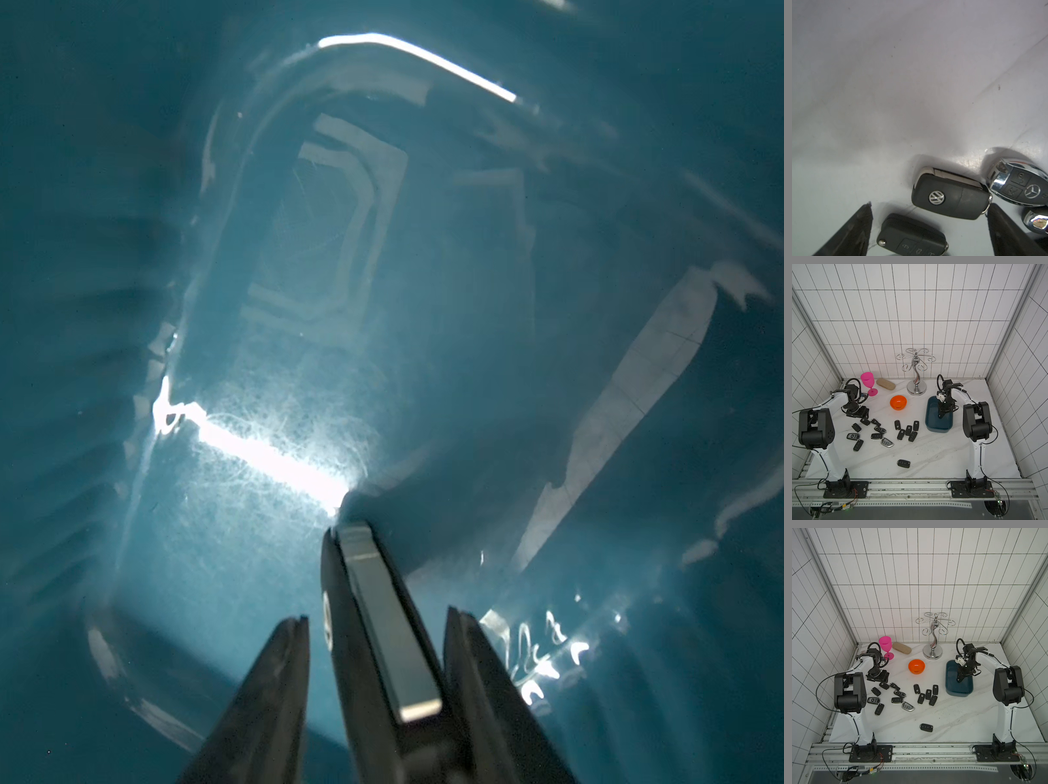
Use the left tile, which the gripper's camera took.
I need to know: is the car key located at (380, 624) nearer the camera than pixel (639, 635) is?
yes
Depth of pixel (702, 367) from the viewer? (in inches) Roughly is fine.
About 4 in from the camera.
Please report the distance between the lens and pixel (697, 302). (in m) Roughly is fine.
Looks like 0.09 m.
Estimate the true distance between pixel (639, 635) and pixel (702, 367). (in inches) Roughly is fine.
About 3 in.
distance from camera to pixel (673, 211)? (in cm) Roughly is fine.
Close to 8 cm.
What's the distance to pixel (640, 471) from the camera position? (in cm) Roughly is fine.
It's about 10 cm away.
